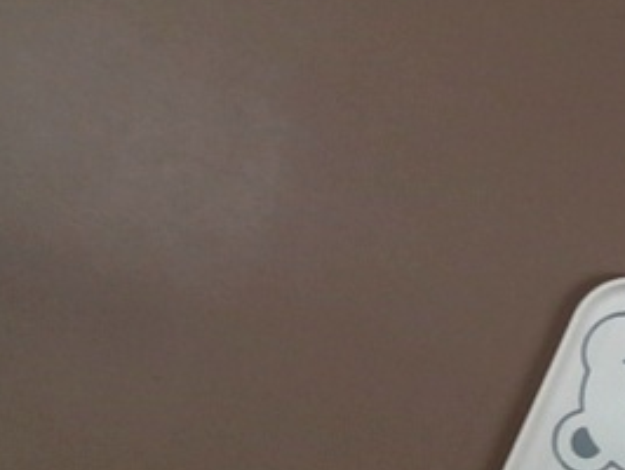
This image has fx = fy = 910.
[INFO] the spot at pixel (534, 48) depth estimate: 50 centimetres
[INFO] the spot at pixel (473, 405) depth estimate: 49 centimetres
[INFO] the spot at pixel (196, 34) depth estimate: 52 centimetres
[INFO] the spot at pixel (41, 215) depth estimate: 53 centimetres
[INFO] the spot at pixel (106, 19) depth estimate: 53 centimetres
[INFO] the spot at pixel (38, 309) depth estimate: 52 centimetres
[INFO] camera-to-spot at pixel (503, 205) distance: 49 centimetres
[INFO] the spot at pixel (534, 48) → the spot at pixel (41, 215) length: 29 centimetres
